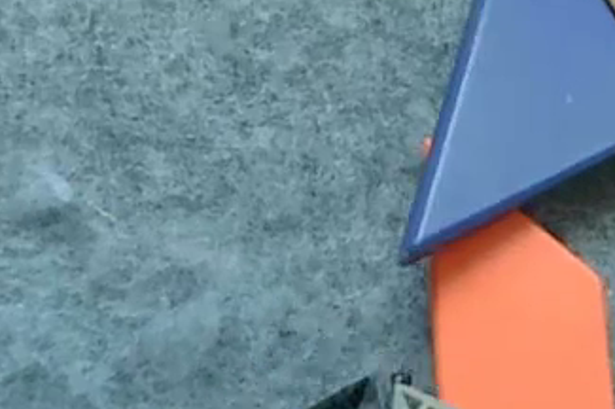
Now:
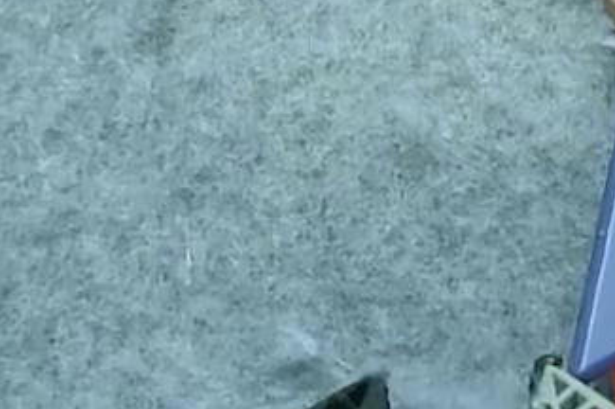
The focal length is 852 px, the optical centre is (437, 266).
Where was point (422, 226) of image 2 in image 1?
[214, 56]
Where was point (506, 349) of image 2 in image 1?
[302, 209]
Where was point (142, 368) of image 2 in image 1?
out of view
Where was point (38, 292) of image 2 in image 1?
out of view
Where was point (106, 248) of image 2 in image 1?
out of view
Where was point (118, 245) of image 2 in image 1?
out of view
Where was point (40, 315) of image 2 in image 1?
out of view
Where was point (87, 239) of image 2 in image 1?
out of view
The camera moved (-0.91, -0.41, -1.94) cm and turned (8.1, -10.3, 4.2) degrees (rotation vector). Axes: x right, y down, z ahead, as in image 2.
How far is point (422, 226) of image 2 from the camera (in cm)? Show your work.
Match in image 1: (214, 56)
Lens distortion: small
With the camera's turn undone = (214, 56) rotated by (-8.1, 10.3, -4.2) degrees = (366, 195)
Disparity in x = 366 - 422 = -56 px
Pixels from centre = 366 - 437 = -71 px
Depth = (focal length * move right - pixels from centre * move ahead) / disparity = (852 * (-0.91) - (-71) * (-1.94)) / (-56) = (-775.32 - 137.74) / (-56) = -913.06 / (-56) = 16.3 cm
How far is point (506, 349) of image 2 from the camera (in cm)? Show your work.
Match in image 1: (302, 209)
Lens distortion: small
With the camera's turn undone = (302, 209) rotated by (-8.1, 10.3, -4.2) degrees = (457, 334)
Disparity in x = 457 - 506 = -49 px
Pixels from centre = 457 - 437 = 20 px
Depth = (focal length * move right - pixels from centre * move ahead) / disparity = (852 * (-0.91) - 20 * (-1.94)) / (-49) = (-775.32 - (-38.8)) / (-49) = -736.52 / (-49) = 15.0 cm
